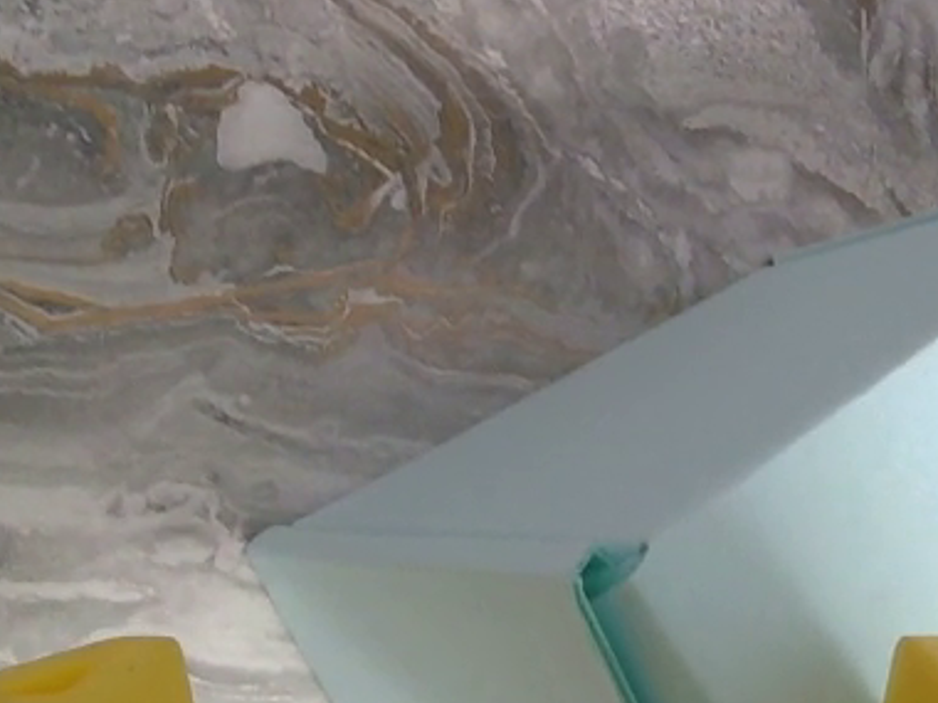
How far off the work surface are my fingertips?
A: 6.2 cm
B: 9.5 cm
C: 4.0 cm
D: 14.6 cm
B
